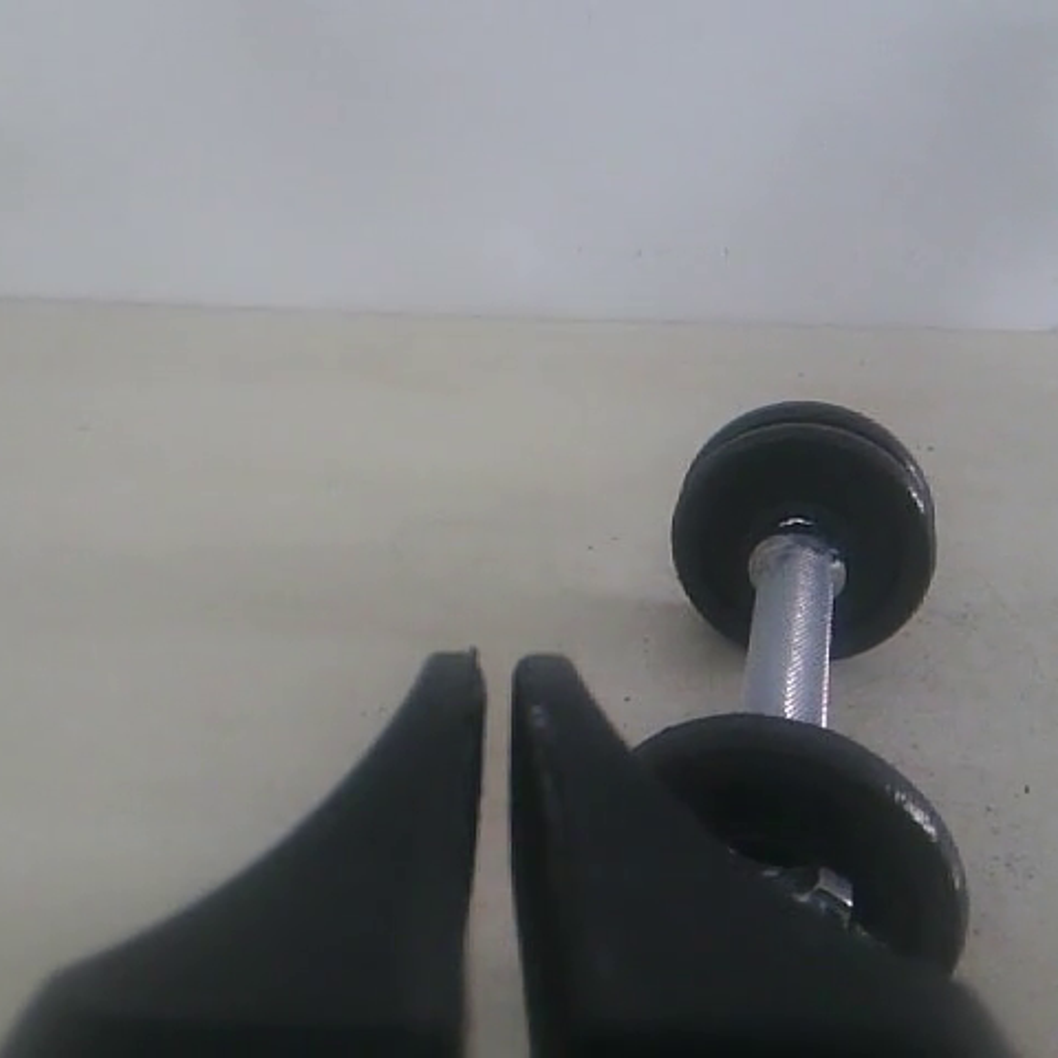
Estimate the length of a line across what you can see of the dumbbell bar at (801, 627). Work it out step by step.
Real size ≈ 2.5 cm
Endpoints: (752, 621), (832, 631)
Apparent size = √((832 − 752)² + (631 − 621)²) = 81 px
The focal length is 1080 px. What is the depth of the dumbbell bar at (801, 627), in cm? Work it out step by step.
Distance from the camera = focal length × real size / apparent size = 1080 × 2.5 / 81 = 33.3 cm
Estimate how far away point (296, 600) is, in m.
0.429
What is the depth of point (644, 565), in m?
0.456
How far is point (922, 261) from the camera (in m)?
0.653
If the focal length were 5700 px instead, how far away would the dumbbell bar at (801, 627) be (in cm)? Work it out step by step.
Distance from the camera = focal length × real size / apparent size = 5700 × 2.5 / 81 = 175.9 cm
